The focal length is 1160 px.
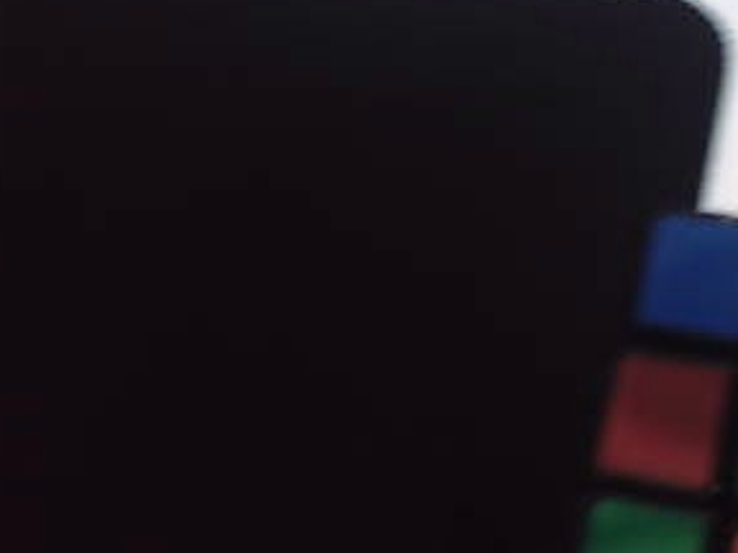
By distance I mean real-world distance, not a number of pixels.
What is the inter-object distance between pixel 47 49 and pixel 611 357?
0.496ft

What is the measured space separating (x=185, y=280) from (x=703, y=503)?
0.436 feet

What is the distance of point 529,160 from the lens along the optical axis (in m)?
0.227

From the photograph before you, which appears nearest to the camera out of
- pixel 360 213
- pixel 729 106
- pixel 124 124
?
pixel 729 106

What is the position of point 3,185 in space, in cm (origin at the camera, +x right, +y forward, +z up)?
(-7.9, 27.3, 2.0)

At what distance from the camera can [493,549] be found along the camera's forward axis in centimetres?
21.0

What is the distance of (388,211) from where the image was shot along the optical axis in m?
0.236

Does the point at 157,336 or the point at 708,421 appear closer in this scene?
the point at 708,421

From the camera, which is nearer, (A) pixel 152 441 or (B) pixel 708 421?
(B) pixel 708 421

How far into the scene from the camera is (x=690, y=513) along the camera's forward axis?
14.7 cm

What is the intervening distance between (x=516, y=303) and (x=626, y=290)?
0.070ft

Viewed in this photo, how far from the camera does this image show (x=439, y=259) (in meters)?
0.229

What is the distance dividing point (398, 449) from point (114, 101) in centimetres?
10.5

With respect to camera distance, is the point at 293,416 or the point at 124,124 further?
the point at 124,124

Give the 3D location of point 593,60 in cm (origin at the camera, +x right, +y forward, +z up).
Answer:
(4.4, 22.8, 4.3)

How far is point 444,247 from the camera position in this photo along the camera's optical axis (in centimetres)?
22.9

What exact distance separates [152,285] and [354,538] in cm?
7.0

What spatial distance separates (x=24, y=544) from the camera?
24.5 cm

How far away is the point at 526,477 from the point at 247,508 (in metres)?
0.055

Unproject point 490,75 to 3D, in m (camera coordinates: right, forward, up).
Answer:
(0.025, 0.236, 0.041)

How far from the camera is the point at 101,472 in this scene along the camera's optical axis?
0.799 feet

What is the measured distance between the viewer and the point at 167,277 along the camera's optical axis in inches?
9.86

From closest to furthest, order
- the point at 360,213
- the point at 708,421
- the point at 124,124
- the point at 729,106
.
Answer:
the point at 708,421
the point at 729,106
the point at 360,213
the point at 124,124
